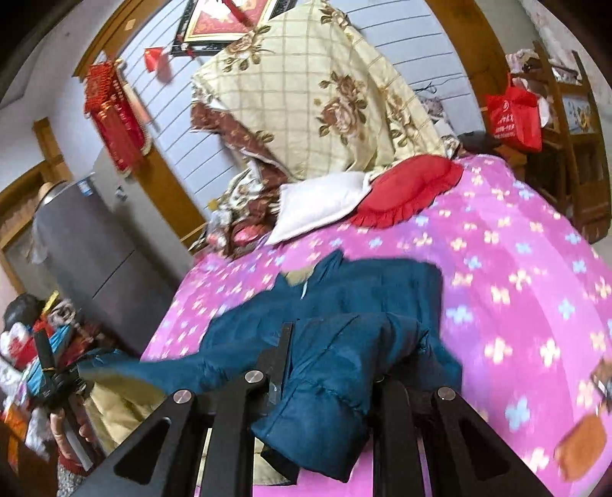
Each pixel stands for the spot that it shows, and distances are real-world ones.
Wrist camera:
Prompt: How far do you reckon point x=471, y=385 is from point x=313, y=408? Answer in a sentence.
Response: The direct distance between point x=471, y=385 and point x=313, y=408 works out to 11.9 inches.

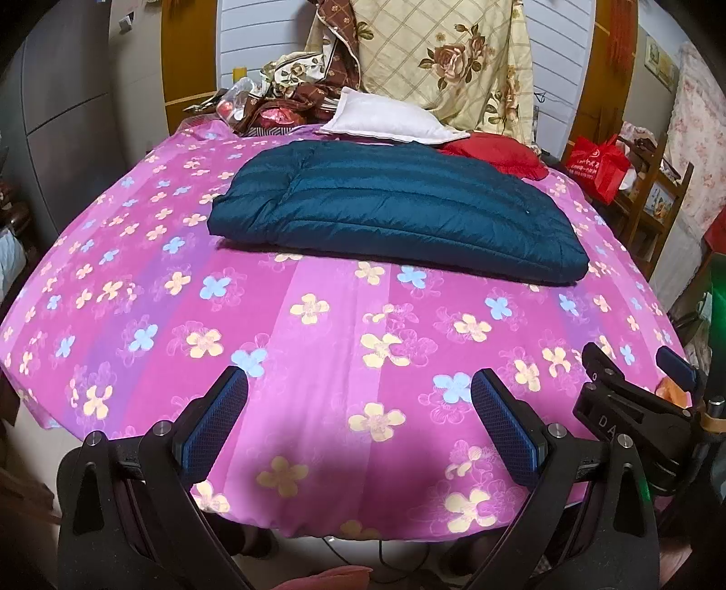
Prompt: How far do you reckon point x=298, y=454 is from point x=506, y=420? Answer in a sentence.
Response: The direct distance between point x=298, y=454 and point x=506, y=420 works out to 6.7 inches.

